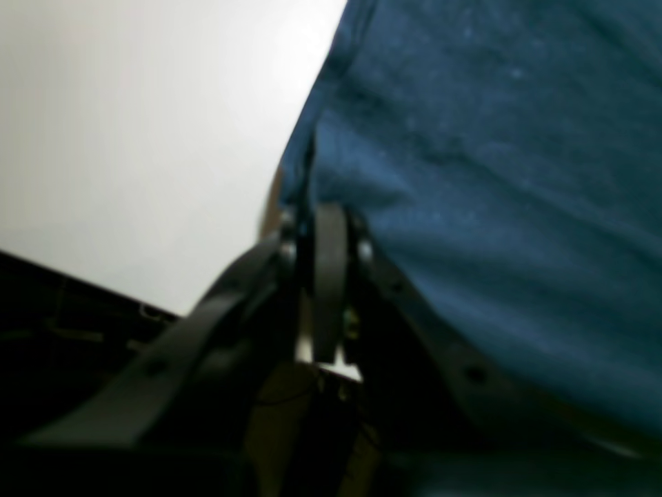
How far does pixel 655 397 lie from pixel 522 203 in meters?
0.101

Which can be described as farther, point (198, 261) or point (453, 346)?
point (198, 261)

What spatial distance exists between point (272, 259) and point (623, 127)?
0.180m

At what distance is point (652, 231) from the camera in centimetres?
17.7

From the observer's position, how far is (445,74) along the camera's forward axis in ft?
0.535

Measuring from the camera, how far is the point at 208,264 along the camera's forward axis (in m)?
0.136

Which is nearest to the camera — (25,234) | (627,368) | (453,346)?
(453,346)

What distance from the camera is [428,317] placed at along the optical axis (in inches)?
3.08

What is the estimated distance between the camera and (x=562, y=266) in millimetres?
166

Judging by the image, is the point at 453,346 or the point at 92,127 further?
the point at 92,127

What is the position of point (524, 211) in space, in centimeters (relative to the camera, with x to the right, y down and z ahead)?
(8.3, -1.6, 16.6)

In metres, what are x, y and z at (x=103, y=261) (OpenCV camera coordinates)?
(-0.081, 0.005, 0.129)

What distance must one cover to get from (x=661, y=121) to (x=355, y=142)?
0.146 metres

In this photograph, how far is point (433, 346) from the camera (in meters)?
0.069

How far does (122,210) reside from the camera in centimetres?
13.1

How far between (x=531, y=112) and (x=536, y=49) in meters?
0.028

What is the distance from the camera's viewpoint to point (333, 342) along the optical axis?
102 millimetres

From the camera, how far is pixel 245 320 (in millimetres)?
78

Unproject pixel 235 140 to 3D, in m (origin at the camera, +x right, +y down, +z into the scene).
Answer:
(-0.037, -0.041, 0.142)

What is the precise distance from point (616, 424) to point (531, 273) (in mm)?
77

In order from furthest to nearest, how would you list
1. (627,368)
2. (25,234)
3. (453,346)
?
1. (627,368)
2. (25,234)
3. (453,346)

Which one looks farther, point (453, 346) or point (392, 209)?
point (392, 209)

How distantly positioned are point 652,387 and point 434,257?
115 millimetres
